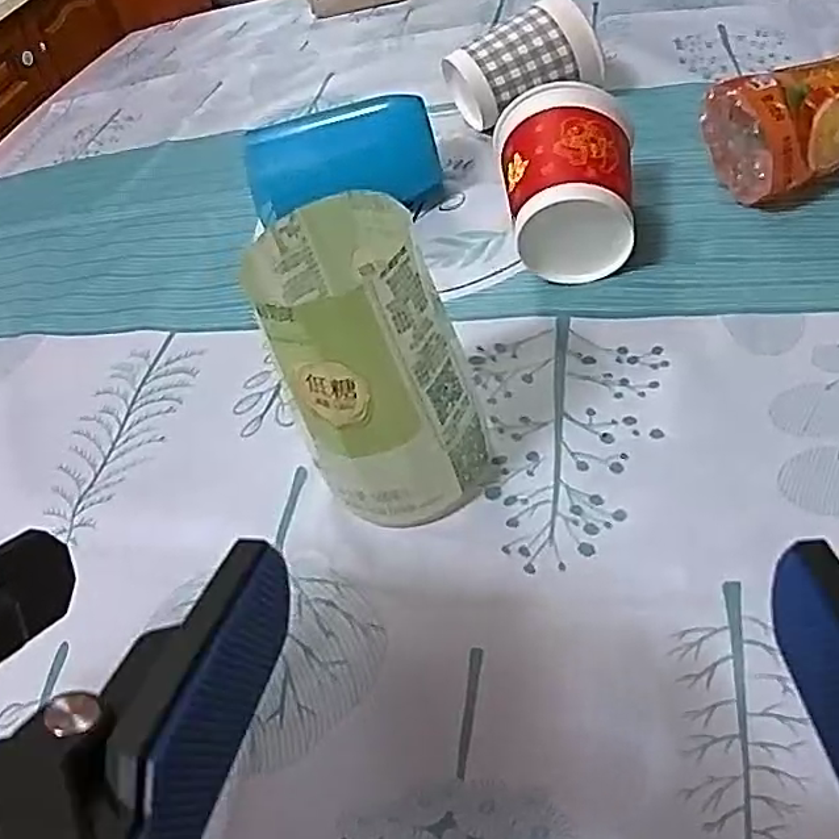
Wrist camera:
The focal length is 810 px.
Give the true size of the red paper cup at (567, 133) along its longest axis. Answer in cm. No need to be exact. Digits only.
10
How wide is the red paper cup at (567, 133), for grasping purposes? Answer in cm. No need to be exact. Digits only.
5
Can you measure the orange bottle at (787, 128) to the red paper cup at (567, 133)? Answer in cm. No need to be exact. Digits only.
10
